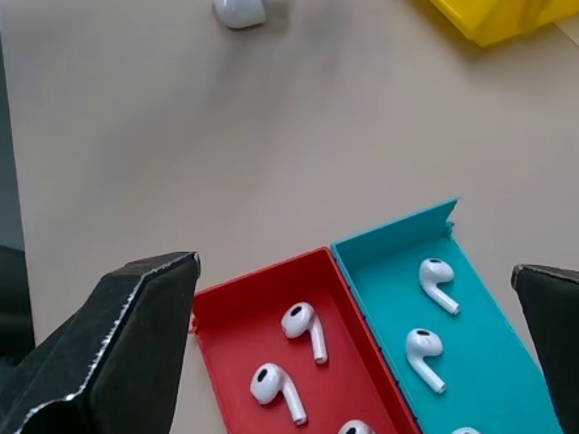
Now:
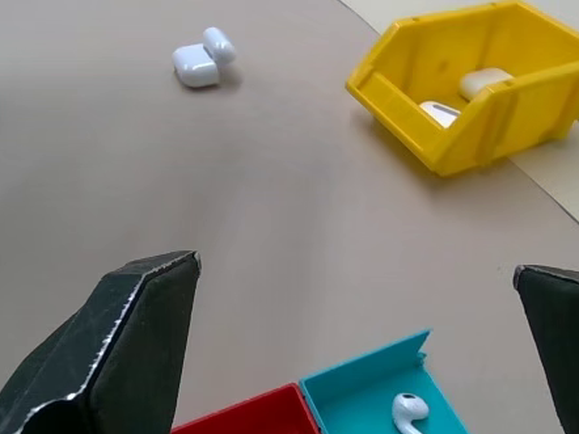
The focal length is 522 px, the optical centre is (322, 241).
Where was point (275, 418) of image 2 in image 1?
[308, 279]
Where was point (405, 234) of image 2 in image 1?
[439, 107]
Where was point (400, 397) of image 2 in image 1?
[427, 262]
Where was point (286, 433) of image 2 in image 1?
[318, 292]
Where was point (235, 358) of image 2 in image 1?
[271, 227]
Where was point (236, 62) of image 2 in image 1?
out of view
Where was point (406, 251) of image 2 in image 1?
[440, 124]
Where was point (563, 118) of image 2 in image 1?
out of view
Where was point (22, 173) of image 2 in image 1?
[61, 56]
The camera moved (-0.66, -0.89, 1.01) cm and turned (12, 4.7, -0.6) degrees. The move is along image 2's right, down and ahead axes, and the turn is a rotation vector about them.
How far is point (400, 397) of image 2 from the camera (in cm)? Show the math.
Match in image 1: (427, 262)
Lens distortion: small
With the camera's turn undone = (427, 262) rotated by (-12, -4.7, 0.6) degrees = (385, 374)
Parallax in y = 374 - 397 = -23 px
Pixels from centre = 374 - 241 = 133 px
Depth = (focal length × move down - pixels from centre × move ahead) / parallax = (522 × (-0.89) - 133 × 1.01) / (-23) = (-464.58 - 134.33) / (-23) = -598.91 / (-23) = 26.0 cm
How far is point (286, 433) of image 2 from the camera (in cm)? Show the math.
Match in image 1: (318, 292)
Lens distortion: small
With the camera's turn undone = (318, 292) rotated by (-12, -4.7, 0.6) degrees = (273, 407)
Parallax in y = 407 - 433 = -26 px
Pixels from centre = 407 - 241 = 166 px
Depth = (focal length × move down - pixels from centre × move ahead) / parallax = (522 × (-0.89) - 166 × 1.01) / (-26) = (-464.58 - 167.66) / (-26) = -632.24 / (-26) = 24.3 cm
